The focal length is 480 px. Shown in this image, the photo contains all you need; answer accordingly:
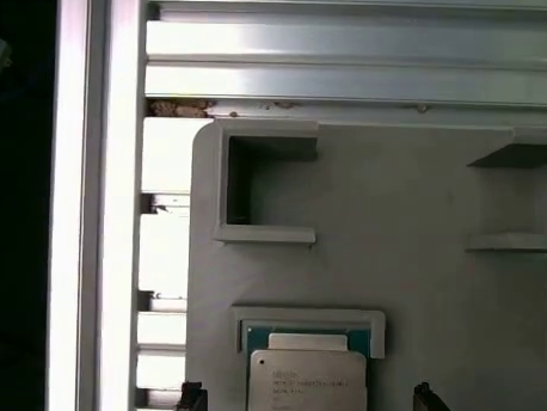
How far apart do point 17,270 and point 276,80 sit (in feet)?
3.31

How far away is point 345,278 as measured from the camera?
183 mm

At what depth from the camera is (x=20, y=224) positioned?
1.03 metres

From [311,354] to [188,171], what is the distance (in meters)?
0.09

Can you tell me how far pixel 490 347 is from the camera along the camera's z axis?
179 mm

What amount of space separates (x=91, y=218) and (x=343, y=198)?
0.10 m

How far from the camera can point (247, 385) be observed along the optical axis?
16.9cm

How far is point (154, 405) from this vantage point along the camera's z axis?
7.45 inches

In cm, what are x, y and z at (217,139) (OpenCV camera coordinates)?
(-1.7, -2.1, 15.1)

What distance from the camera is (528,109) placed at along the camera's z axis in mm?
195

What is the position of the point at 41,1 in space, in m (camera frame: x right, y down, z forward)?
(-0.507, -0.443, 1.071)

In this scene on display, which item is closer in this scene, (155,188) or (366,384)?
(366,384)

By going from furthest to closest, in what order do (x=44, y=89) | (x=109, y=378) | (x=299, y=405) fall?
(x=44, y=89) → (x=109, y=378) → (x=299, y=405)

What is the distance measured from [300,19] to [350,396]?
0.493 feet

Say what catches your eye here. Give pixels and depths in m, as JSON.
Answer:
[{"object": "grey holder block", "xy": [441, 271], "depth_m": 0.182}, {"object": "cpu", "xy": [306, 409], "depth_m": 0.165}]

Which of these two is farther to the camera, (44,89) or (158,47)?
(44,89)

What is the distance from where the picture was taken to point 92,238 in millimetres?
196

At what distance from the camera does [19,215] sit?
3.378 feet
